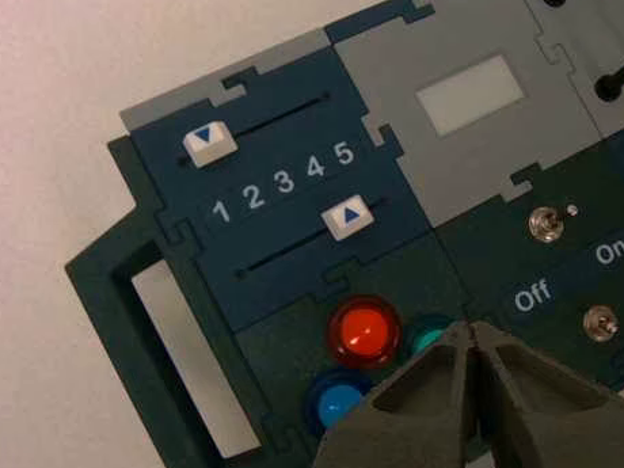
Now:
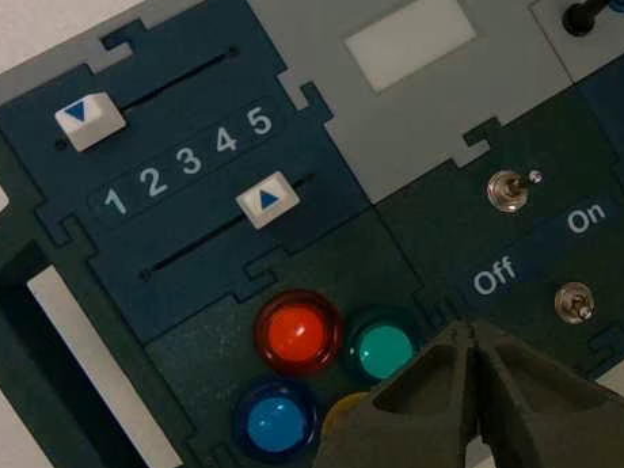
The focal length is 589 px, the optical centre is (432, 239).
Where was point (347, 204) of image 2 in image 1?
[412, 226]
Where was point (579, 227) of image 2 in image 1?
[606, 259]
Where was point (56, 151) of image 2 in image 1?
[179, 167]
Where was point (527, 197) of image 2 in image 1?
[562, 230]
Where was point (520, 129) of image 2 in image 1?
[558, 174]
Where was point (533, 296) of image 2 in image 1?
[565, 315]
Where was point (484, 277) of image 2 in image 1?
[524, 296]
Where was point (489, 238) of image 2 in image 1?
[529, 263]
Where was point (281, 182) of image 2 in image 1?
[360, 202]
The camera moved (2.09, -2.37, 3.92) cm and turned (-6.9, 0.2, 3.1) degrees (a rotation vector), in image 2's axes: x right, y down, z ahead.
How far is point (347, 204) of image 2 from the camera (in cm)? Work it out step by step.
Match in image 1: (412, 226)
Lens distortion: small
Corrected for the turn = (412, 226) rotated by (6.9, -0.2, -3.1) degrees = (407, 156)
Disparity in x = 407 - 347 = 60 px
Pixels from centre = 407 - 432 = -25 px
Depth = (focal length · move right - pixels from centre · move ahead) / disparity = (589 · 2.09 - (-25) · 3.92) / 60 = (1231.01 - (-98)) / 60 = 1329.01 / 60 = 22.2 cm
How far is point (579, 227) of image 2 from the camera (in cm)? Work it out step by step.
Match in image 1: (606, 259)
Lens distortion: small
Corrected for the turn = (606, 259) rotated by (6.9, -0.2, -3.1) degrees = (603, 179)
Disparity in y = 179 - 227 = -48 px
Pixels from centre = 179 - 239 = -60 px
Depth = (focal length · move down - pixels from centre · move ahead) / disparity = (589 · (-2.37) - (-60) · 3.92) / (-48) = (-1395.93 - (-235.2)) / (-48) = -1160.73 / (-48) = 24.2 cm
